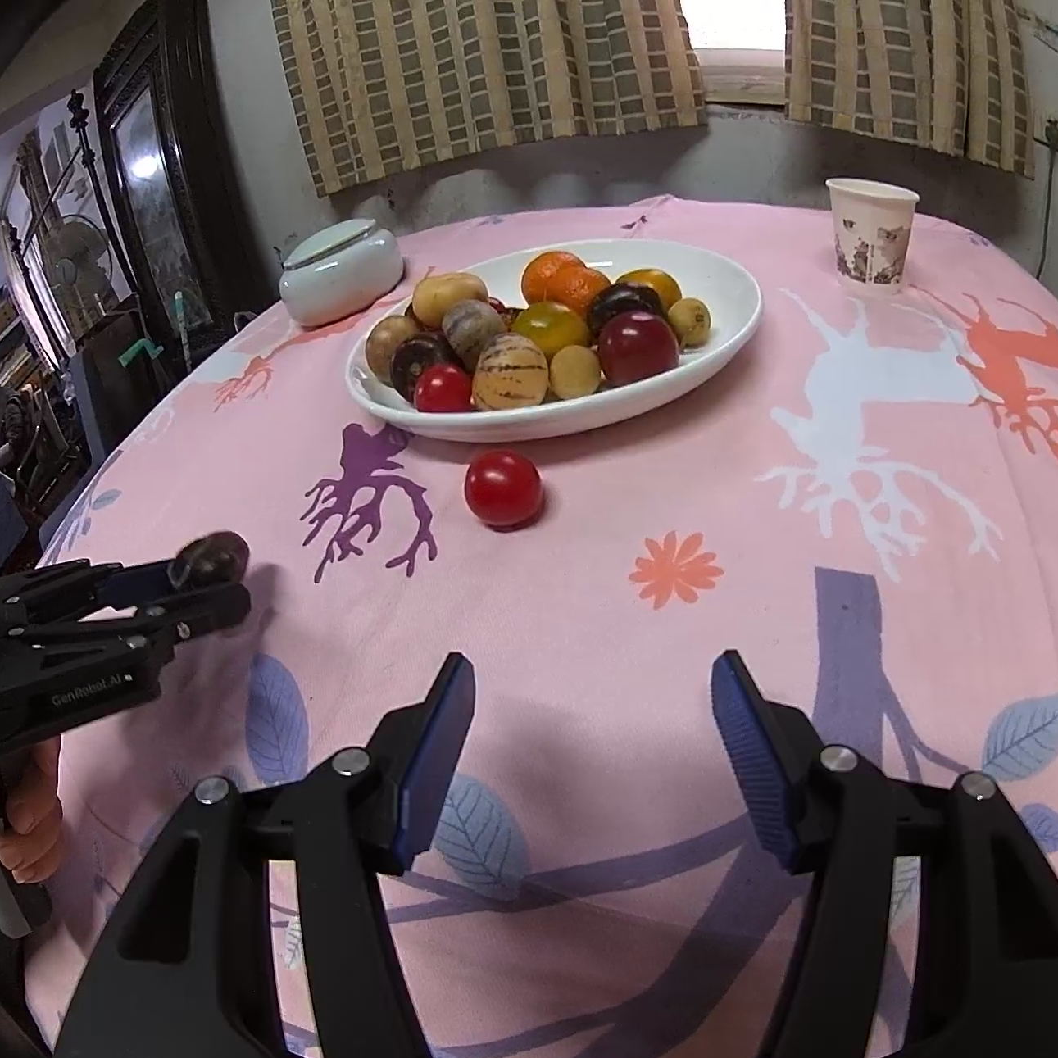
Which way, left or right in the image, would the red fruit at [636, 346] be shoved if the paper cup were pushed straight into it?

Left.

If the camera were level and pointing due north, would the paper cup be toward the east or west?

East.

